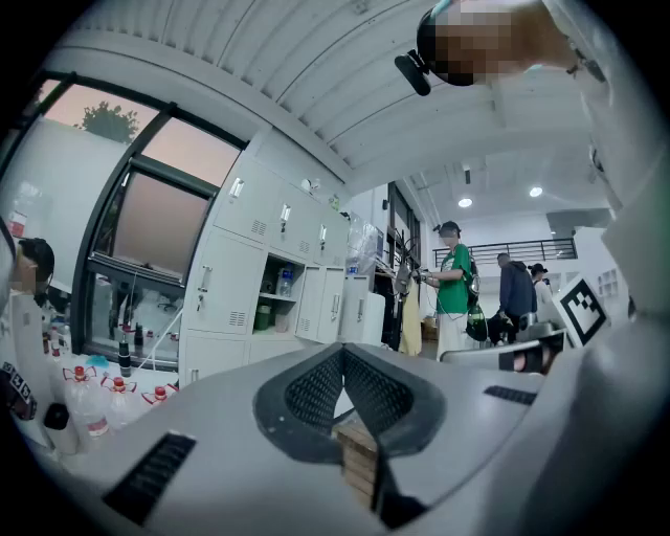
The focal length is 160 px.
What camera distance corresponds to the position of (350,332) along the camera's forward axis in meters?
0.96

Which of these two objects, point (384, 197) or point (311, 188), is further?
point (384, 197)

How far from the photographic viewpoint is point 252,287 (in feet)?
2.30

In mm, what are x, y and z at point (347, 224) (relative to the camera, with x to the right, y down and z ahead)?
(82, -351, 1250)

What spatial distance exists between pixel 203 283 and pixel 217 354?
318 millimetres

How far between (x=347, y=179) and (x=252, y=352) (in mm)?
2080

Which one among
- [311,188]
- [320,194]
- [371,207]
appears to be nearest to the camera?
[311,188]

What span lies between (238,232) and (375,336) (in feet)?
3.97

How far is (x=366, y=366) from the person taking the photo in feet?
0.26

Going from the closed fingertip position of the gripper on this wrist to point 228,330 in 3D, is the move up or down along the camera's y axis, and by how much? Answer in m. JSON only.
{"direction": "down", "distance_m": 0.226}

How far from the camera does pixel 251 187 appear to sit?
2.300 ft

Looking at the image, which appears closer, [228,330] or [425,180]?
[228,330]

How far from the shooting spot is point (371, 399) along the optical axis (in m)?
0.07

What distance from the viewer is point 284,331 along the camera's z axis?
2.864 ft

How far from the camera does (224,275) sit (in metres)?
0.61

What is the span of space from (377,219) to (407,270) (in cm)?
144.6

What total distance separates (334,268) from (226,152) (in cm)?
157.1

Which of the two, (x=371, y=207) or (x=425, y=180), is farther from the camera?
(x=425, y=180)

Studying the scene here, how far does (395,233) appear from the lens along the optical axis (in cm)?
363.9

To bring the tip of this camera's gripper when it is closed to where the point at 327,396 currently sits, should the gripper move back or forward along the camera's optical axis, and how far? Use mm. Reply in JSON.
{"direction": "back", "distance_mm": 32}

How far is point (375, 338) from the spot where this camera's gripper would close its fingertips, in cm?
127.6

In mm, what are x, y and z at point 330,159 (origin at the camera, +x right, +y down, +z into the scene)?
(-79, -1297, 1673)

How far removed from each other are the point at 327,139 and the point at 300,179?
645 mm

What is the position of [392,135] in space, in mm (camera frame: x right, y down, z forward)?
(586, -1411, 1341)

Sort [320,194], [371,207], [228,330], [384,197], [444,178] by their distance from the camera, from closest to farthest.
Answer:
[228,330], [320,194], [371,207], [384,197], [444,178]

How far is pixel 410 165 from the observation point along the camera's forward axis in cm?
147.6

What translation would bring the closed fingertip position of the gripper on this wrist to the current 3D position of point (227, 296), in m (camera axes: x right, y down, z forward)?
(-0.489, 0.075, 0.501)
